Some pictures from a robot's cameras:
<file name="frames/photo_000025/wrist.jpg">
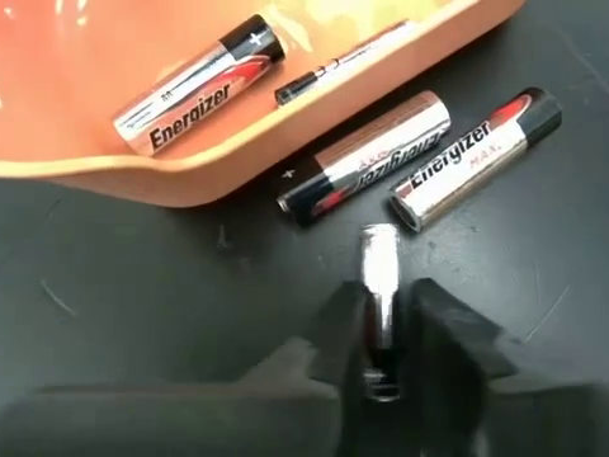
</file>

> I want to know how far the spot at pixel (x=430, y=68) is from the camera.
12.3 cm
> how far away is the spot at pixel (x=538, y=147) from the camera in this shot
11.5 cm
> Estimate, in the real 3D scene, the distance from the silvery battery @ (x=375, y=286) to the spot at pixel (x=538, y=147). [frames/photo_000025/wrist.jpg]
6.4 cm
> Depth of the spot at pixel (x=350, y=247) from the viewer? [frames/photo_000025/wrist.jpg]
11.6 cm
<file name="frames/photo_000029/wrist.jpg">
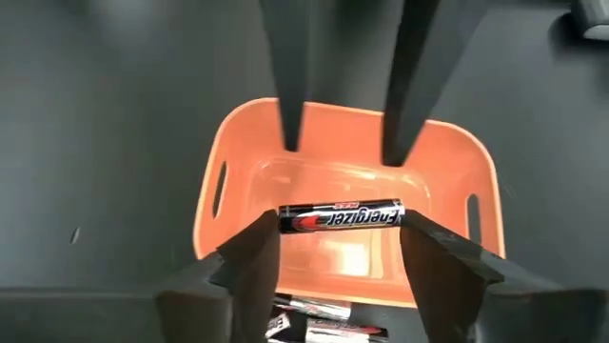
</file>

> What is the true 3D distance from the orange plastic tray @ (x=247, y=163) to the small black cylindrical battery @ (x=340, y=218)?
11.7 cm
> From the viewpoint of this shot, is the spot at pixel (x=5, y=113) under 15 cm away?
No
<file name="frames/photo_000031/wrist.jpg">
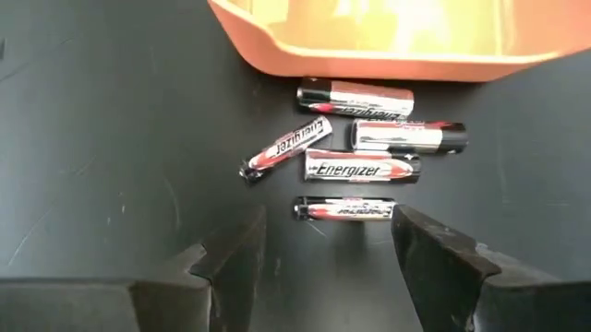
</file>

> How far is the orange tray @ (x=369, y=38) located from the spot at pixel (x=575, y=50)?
7.8 cm
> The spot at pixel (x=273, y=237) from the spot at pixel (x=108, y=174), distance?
8.0 cm
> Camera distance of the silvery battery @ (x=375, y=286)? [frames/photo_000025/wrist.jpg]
10.6 cm
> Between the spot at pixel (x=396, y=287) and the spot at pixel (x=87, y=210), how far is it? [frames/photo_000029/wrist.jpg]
21.4 cm
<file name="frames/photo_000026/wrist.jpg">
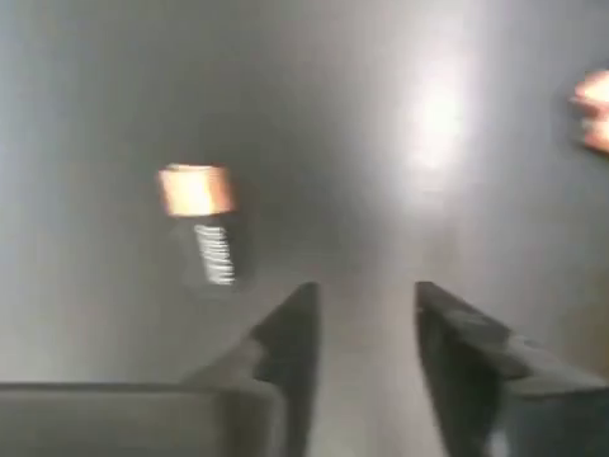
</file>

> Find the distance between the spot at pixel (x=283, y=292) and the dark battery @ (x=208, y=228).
4.1 cm
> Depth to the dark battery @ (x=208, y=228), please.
17.2 cm
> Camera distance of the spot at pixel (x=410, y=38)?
15.6 cm
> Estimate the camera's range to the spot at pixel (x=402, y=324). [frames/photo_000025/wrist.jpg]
10.8 cm
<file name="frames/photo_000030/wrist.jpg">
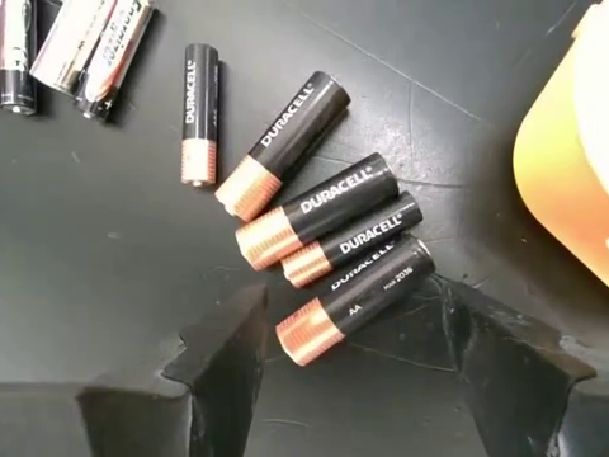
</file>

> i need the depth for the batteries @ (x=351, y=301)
12.1 cm
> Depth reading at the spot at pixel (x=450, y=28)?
13.7 cm
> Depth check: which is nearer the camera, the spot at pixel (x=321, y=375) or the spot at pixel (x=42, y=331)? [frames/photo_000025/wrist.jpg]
The spot at pixel (x=321, y=375)
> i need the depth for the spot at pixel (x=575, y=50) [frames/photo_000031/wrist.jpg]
10.8 cm
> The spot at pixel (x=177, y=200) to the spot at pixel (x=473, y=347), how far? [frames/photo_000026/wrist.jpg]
13.2 cm
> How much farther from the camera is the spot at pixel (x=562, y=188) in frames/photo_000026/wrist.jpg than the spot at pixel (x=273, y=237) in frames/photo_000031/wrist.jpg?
2.8 cm
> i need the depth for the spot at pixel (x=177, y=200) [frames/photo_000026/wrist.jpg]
16.9 cm
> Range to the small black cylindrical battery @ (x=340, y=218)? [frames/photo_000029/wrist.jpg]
10.5 cm
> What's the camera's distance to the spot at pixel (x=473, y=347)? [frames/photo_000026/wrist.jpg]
7.0 cm
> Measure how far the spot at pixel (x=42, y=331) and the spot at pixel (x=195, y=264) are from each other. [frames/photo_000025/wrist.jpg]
4.8 cm
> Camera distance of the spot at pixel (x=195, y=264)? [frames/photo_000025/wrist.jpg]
12.2 cm
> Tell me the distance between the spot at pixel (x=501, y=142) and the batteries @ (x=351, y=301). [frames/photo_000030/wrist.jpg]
7.1 cm
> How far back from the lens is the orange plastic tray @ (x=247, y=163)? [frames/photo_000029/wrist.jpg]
20.8 cm
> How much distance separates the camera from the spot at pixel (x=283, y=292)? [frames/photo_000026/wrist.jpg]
17.7 cm
